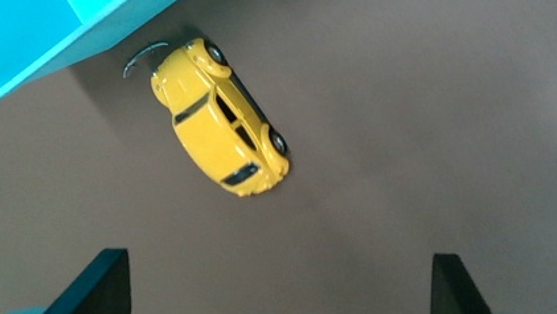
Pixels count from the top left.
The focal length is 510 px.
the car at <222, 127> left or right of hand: Left.
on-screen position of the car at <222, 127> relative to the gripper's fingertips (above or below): Above.
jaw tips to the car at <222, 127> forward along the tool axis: 142 millimetres.
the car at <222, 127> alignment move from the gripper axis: 44 millimetres left, 26 millimetres up.
